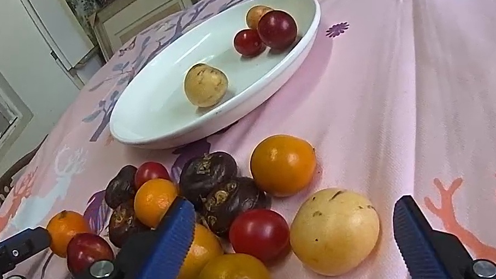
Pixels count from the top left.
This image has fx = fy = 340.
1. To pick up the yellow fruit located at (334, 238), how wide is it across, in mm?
42 mm wide.
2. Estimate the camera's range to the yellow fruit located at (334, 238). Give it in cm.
Close to 13.9 cm.
